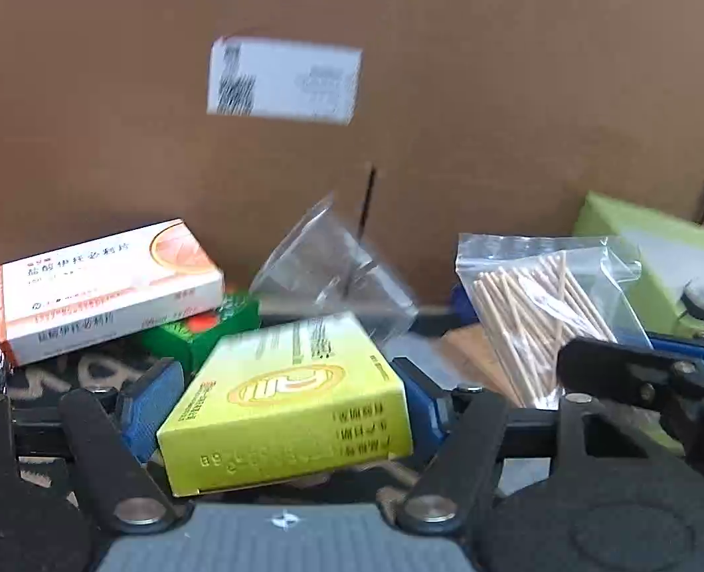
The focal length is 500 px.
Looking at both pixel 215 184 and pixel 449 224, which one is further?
pixel 449 224

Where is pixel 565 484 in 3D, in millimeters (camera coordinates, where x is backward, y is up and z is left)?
(-67, -31, -33)

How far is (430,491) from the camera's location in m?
0.069

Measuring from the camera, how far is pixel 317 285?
9.01 inches

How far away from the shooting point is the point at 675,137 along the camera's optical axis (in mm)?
343

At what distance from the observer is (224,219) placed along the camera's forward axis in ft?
0.834

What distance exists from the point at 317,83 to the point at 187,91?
65 mm

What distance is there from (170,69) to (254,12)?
1.92 inches

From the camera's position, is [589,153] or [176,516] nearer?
[176,516]

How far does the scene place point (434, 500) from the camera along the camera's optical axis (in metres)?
0.067

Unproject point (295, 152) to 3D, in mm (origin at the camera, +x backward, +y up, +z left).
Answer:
(-248, 69, 29)

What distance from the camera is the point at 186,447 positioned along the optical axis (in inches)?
3.97

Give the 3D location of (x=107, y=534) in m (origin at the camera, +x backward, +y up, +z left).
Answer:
(-0.056, -0.035, 0.032)

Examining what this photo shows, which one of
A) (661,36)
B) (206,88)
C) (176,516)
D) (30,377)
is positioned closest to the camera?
(176,516)

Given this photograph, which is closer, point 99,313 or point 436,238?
point 99,313

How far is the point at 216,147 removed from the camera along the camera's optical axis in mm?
233

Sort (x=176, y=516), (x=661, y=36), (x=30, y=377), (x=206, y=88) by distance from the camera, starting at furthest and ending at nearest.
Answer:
(x=661, y=36), (x=206, y=88), (x=30, y=377), (x=176, y=516)

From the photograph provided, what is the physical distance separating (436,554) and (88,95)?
0.231 meters

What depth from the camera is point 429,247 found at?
0.309 m

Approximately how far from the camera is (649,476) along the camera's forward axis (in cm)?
6.6

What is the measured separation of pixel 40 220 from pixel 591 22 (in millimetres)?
355

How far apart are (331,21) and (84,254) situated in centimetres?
16.1

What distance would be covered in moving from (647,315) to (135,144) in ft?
0.964
